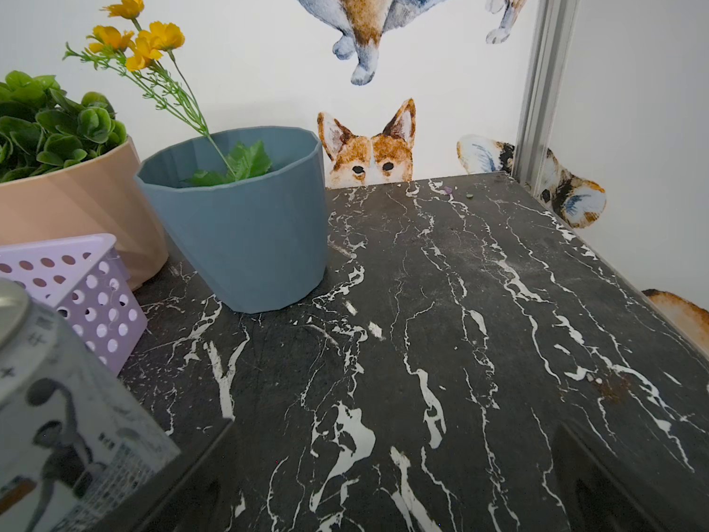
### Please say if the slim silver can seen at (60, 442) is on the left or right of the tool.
left

